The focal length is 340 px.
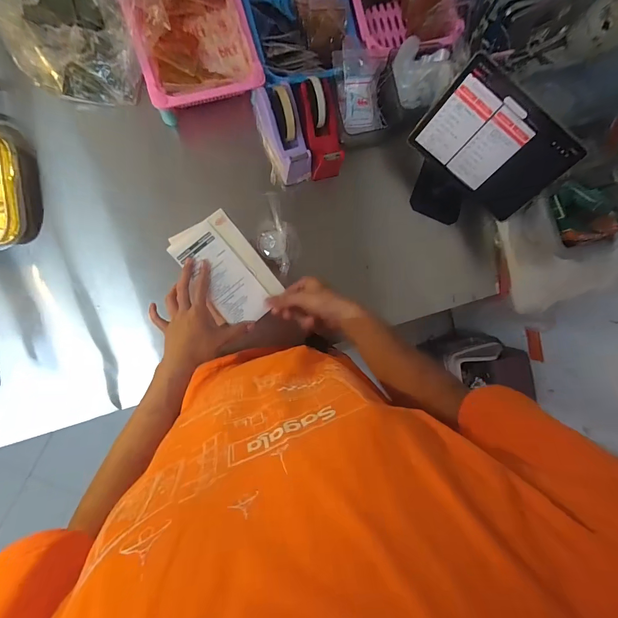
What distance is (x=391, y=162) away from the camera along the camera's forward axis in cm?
79.0

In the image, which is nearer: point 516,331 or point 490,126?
point 490,126

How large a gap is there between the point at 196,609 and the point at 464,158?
731 millimetres

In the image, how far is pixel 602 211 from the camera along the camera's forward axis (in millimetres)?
627

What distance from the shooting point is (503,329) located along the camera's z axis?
128.5cm

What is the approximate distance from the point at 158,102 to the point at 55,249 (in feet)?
1.150

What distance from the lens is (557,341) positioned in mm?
1067

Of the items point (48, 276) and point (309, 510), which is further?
point (48, 276)

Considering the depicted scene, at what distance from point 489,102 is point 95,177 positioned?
0.775 meters

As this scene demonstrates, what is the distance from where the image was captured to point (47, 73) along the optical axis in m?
0.583

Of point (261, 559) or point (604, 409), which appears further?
point (604, 409)

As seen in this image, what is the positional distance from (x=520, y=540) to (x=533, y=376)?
125.2 centimetres

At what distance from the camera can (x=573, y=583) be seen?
0.156m

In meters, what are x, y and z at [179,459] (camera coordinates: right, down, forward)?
(-0.111, 0.129, 0.291)

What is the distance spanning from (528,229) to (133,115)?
879 mm

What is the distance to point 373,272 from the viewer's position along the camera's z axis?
0.928m

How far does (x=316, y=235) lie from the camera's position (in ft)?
2.969

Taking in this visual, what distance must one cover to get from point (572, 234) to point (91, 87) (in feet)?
3.038

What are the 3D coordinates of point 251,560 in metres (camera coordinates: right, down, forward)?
(-0.031, 0.135, 0.182)

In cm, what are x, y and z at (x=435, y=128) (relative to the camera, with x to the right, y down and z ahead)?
(23.4, -33.3, 62.7)

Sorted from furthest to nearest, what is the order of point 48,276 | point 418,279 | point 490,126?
point 418,279 → point 48,276 → point 490,126

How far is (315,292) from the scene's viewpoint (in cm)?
51.8

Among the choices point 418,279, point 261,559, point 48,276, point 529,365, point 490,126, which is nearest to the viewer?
point 261,559
